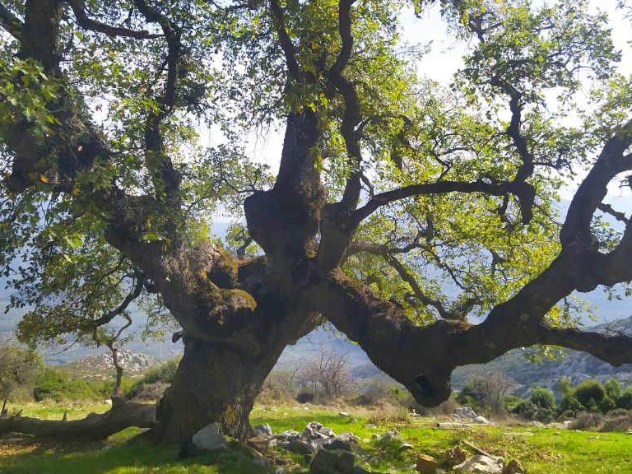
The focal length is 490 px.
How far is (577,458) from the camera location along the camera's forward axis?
43.8 feet

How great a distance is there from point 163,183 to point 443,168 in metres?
7.50

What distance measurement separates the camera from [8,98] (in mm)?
5396

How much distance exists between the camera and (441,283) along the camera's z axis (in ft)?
51.3

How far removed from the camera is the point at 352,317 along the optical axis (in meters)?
11.5

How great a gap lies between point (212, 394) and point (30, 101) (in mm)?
7707

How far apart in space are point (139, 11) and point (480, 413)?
98.1ft

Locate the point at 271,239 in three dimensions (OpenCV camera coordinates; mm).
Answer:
(-1111, 51, 12066)

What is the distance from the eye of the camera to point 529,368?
2736 inches

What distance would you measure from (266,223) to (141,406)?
587 cm

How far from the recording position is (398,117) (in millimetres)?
12609

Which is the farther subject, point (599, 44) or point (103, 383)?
point (103, 383)

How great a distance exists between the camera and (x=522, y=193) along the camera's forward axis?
1081 centimetres

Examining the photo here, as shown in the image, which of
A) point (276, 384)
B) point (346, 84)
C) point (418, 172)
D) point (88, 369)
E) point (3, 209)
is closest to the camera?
point (3, 209)

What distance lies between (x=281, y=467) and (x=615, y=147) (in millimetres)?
9266

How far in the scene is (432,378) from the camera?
1021cm

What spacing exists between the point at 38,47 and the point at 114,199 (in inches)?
116

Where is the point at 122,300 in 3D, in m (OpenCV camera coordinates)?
(-6.50, 2.14, 16.29)

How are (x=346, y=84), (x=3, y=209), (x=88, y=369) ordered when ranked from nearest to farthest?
(x=3, y=209)
(x=346, y=84)
(x=88, y=369)

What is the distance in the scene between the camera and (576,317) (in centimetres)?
1319

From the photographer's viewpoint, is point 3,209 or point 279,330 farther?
point 279,330

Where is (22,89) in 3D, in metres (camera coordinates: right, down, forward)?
(-3.70, -1.86, 6.11)

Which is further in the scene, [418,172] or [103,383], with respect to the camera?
[103,383]
